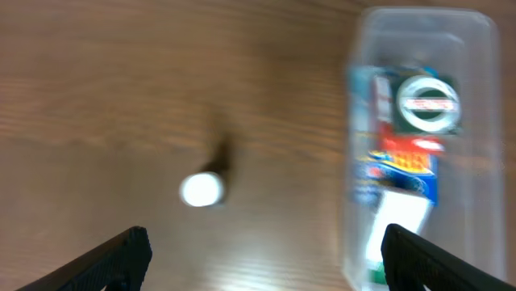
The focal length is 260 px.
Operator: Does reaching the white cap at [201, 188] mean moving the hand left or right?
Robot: left
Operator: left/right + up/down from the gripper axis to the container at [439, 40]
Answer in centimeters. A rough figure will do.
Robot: 19 cm to the right / 5 cm up
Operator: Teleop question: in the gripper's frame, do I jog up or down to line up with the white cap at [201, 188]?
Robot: down
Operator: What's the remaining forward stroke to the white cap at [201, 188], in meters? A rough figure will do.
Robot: 0.12 m
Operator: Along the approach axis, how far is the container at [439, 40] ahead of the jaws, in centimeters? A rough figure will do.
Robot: 22 cm
